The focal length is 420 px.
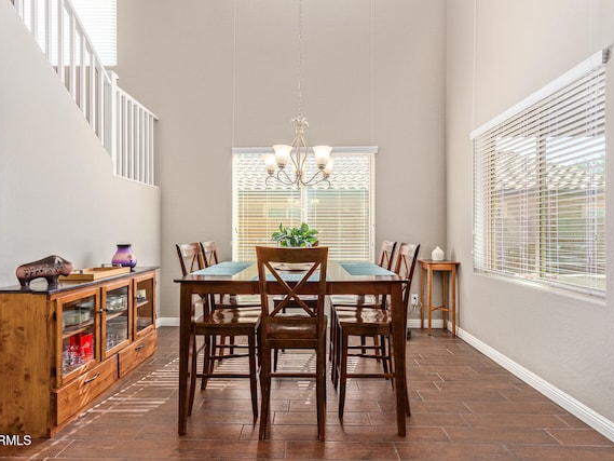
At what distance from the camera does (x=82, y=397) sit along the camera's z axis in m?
2.50

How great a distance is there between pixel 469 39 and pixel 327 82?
5.09ft

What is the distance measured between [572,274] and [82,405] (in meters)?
3.15

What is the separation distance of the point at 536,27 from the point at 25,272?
12.0 feet

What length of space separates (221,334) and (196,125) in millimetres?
3167

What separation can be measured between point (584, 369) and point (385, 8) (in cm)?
421

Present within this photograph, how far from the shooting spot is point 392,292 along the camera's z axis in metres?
2.38

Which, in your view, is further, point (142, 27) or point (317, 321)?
point (142, 27)

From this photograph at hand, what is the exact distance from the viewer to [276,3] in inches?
192

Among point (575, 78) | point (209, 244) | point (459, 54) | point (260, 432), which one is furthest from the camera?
point (459, 54)

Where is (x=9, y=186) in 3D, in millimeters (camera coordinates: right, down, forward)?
(-1708, -253, 2368)

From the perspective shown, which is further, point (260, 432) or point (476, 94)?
point (476, 94)

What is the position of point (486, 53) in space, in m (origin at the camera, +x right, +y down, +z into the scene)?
(1.63, -1.61, 3.83)

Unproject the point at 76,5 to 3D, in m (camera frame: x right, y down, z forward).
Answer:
(-2.81, -2.73, 5.04)

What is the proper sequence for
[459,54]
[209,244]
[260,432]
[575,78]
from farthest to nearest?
[459,54]
[209,244]
[575,78]
[260,432]

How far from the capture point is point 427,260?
15.3 feet

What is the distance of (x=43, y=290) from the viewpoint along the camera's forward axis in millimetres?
2226

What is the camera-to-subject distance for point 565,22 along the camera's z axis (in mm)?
2707

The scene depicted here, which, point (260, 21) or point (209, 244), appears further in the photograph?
point (260, 21)

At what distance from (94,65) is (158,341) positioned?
8.56 ft

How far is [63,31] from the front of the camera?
304cm

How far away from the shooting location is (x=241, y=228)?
16.2 ft

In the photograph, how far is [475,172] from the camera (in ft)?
13.4
